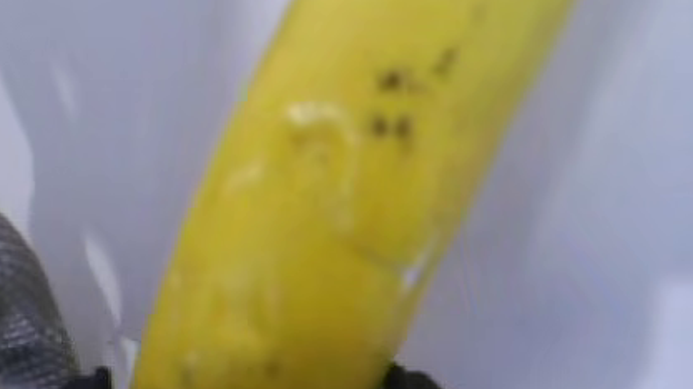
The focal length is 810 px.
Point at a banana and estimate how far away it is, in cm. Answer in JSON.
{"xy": [401, 64], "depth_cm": 9.4}
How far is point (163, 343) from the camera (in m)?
0.103
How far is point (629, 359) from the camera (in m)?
0.126
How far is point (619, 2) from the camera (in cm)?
11.9
